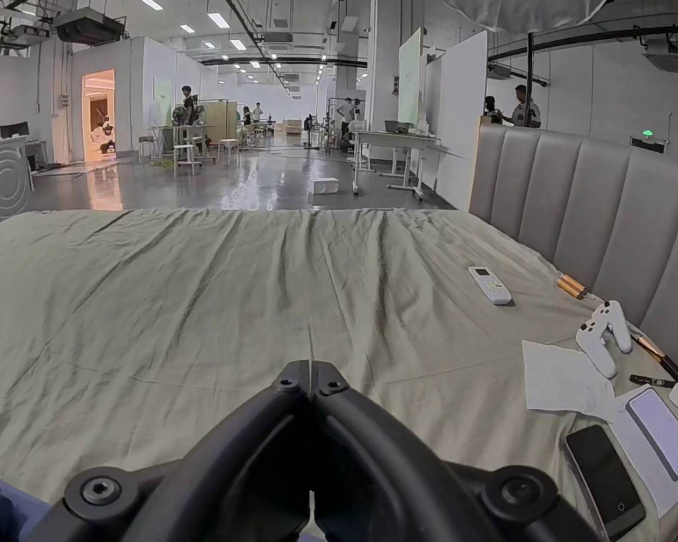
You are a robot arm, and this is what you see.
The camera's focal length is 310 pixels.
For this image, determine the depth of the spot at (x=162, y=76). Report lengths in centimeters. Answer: 533.3 centimeters.
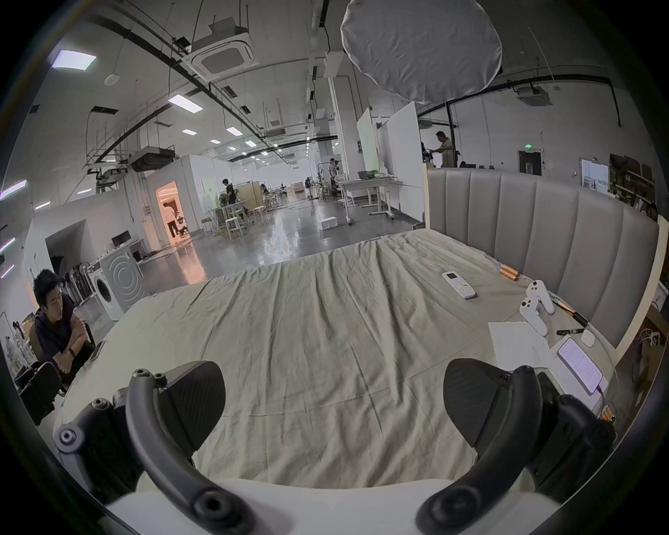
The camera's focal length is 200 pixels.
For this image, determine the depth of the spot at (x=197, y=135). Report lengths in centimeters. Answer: 496.1 centimeters.
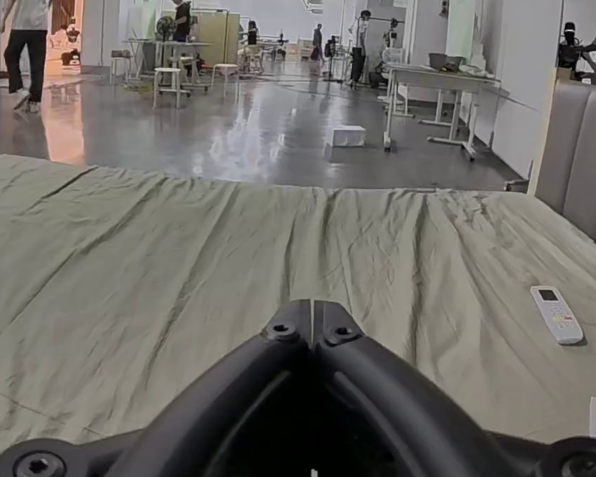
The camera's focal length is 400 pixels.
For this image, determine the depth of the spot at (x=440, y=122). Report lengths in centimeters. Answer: 438.5 centimeters.
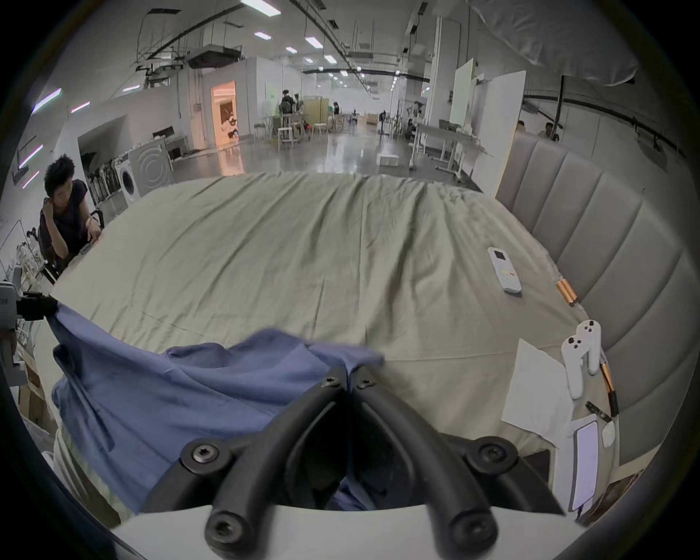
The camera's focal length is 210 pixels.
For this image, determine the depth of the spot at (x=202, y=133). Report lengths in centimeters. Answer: 453.9 centimeters.
